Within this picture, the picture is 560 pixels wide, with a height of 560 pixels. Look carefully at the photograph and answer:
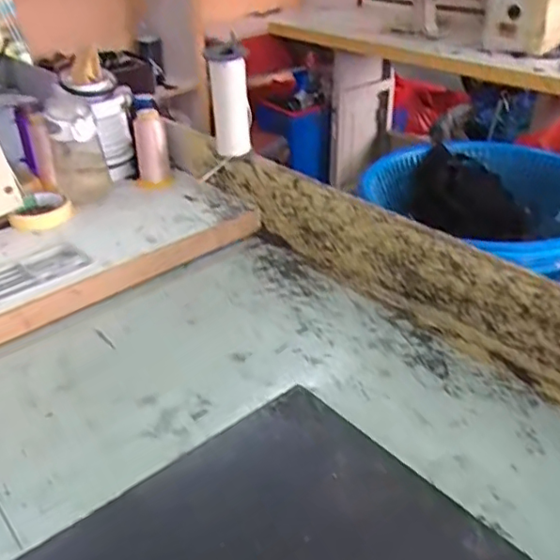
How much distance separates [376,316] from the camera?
704mm

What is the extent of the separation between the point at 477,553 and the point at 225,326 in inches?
14.06

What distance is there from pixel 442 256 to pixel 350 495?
11.58 inches

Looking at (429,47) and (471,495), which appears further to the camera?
(429,47)

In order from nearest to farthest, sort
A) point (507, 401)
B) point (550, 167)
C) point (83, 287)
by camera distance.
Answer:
1. point (507, 401)
2. point (83, 287)
3. point (550, 167)

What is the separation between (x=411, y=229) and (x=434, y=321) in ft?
0.385

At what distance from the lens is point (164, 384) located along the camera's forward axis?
0.594 meters

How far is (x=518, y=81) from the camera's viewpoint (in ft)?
5.258

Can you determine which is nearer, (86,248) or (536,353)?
(536,353)

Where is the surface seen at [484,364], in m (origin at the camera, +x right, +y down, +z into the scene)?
(0.223, 0.092, 0.641)

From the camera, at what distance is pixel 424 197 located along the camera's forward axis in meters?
1.450

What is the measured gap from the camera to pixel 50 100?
34.51 inches

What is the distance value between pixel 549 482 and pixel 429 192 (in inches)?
40.22

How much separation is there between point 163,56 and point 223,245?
1505 mm

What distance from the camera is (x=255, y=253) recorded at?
0.842m

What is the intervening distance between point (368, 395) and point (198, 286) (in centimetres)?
27.9

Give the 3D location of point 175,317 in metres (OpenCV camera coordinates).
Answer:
(-0.122, 0.043, 0.683)

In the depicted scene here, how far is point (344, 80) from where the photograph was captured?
2.199m

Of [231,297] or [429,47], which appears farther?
[429,47]

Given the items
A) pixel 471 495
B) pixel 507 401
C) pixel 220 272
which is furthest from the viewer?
pixel 220 272

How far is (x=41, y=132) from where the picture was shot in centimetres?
91.1

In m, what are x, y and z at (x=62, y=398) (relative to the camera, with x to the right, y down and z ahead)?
(-0.217, 0.118, 0.585)

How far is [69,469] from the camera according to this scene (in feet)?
1.693
